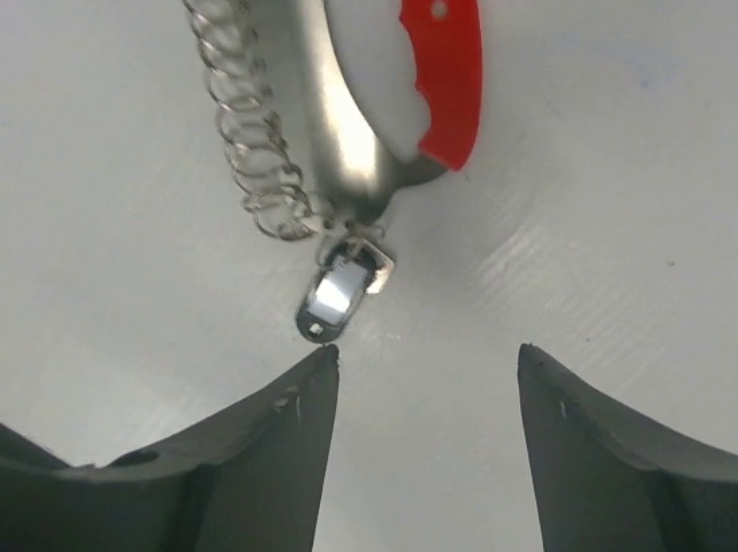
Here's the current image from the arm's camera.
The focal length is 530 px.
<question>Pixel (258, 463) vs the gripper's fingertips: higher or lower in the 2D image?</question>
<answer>lower</answer>
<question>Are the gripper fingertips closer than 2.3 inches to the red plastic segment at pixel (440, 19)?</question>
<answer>nope</answer>
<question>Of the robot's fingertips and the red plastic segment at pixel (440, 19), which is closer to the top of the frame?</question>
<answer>the red plastic segment at pixel (440, 19)</answer>
